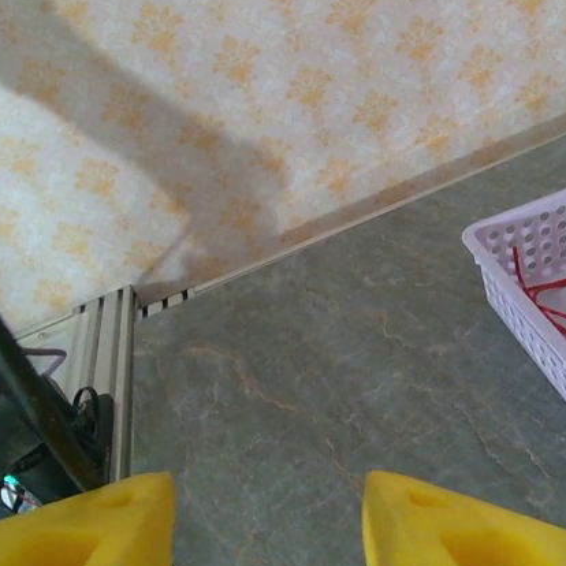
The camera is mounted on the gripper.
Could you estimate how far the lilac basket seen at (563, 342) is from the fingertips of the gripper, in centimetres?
30.0 centimetres
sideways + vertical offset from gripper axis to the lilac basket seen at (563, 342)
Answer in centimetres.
right by 18.4 centimetres, then down by 9.8 centimetres
